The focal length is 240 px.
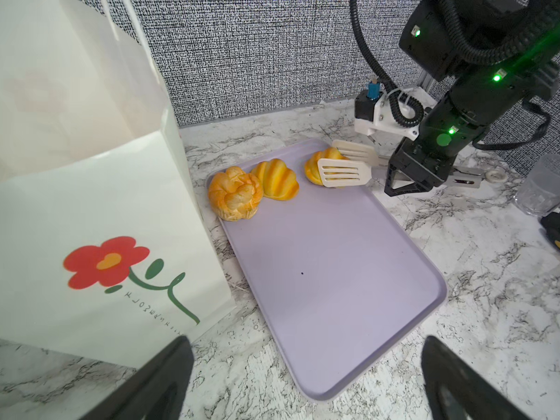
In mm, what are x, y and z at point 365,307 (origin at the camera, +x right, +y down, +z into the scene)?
(124, 131, 324)

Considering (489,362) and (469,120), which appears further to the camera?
(489,362)

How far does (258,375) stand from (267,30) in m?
0.567

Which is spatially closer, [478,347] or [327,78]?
[478,347]

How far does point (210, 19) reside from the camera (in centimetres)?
44.6

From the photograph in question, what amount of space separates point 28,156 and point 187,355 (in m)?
0.276

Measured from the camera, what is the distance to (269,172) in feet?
1.321

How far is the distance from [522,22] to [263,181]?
0.334 metres

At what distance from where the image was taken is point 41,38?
211mm

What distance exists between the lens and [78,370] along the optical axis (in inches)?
11.27

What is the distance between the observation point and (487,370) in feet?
0.935

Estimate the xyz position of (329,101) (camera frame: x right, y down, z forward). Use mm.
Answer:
(142, -282, 643)

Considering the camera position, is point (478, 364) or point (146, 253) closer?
point (146, 253)

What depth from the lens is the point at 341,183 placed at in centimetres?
39.0

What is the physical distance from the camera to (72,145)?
0.271m

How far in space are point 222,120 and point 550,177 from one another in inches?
25.66

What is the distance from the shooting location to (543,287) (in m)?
0.349

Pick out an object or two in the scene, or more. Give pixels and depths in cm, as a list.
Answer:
- lilac tray (321,272): 35.0 cm
